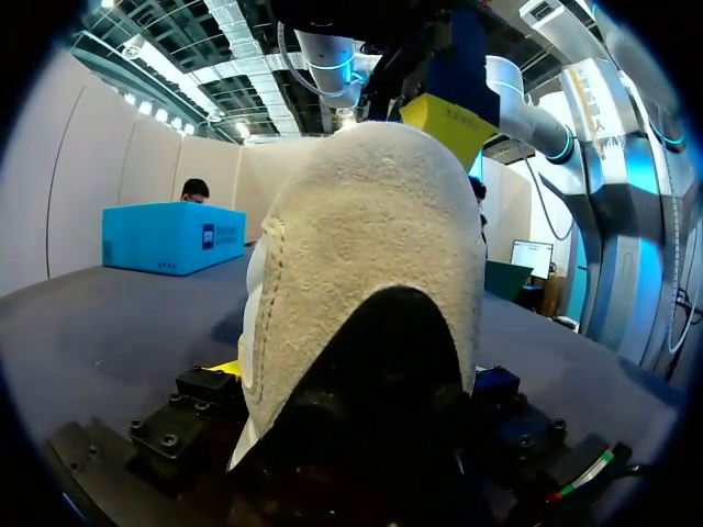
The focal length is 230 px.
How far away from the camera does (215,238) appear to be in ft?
1.608

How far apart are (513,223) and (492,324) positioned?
2.674 m

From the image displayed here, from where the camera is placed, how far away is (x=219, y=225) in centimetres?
49.8

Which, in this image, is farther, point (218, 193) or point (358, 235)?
point (218, 193)

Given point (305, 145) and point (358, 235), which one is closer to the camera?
point (358, 235)

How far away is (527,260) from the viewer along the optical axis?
78.09 inches

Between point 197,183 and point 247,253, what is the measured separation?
3.627 feet

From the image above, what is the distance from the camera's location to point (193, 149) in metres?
1.888

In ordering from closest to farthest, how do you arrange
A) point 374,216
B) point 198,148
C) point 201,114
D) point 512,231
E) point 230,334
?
point 374,216 → point 230,334 → point 198,148 → point 512,231 → point 201,114

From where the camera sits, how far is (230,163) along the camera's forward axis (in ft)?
7.591

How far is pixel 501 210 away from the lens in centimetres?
210.5

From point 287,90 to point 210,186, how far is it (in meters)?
3.204

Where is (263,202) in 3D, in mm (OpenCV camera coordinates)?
(-986, -757, 2457)

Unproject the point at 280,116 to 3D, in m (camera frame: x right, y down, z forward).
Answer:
(-1.573, -3.480, 4.334)

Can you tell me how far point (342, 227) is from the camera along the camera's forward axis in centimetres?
5.8

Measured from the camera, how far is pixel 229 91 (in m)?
3.337

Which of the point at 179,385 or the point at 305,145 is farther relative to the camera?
the point at 305,145

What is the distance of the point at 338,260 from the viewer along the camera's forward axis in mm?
58

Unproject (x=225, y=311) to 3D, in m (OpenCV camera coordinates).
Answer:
(-0.144, 0.050, 0.241)

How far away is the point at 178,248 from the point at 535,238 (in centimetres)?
334.6

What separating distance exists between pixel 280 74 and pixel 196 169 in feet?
9.227

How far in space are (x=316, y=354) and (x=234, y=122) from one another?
6368mm

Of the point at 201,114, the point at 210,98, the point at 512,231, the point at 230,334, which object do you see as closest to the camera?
the point at 230,334
